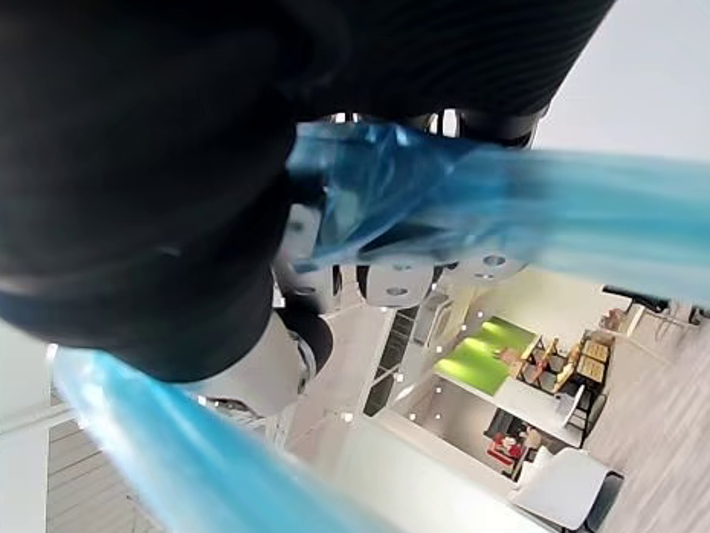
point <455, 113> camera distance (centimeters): 8
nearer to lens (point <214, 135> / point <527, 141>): point <214, 135>
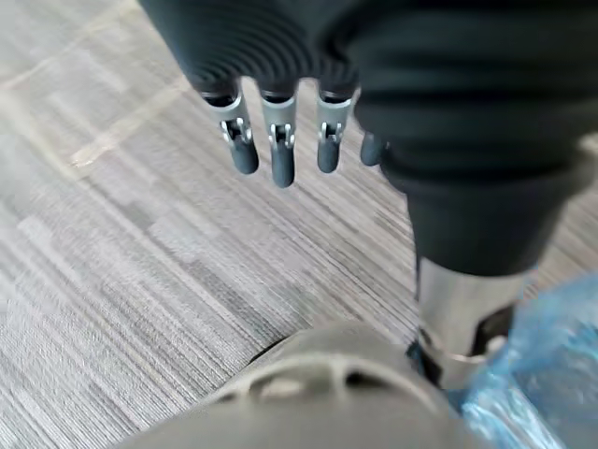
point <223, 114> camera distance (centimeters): 12
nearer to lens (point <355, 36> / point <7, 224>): point <355, 36>
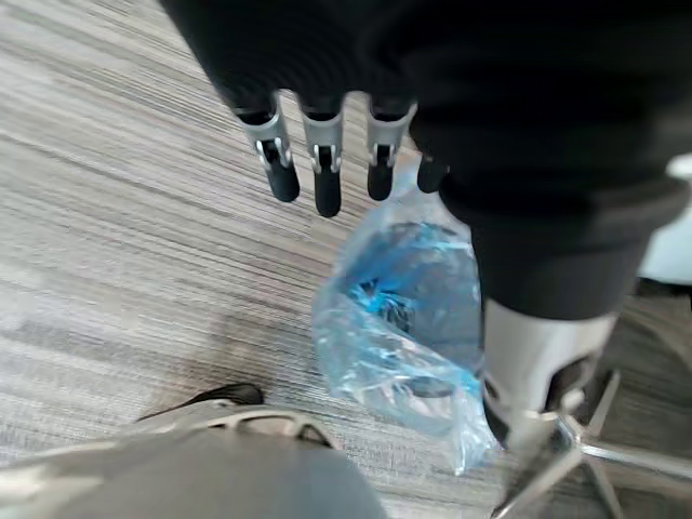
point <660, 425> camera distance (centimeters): 79
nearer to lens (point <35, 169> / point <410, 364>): point <410, 364>
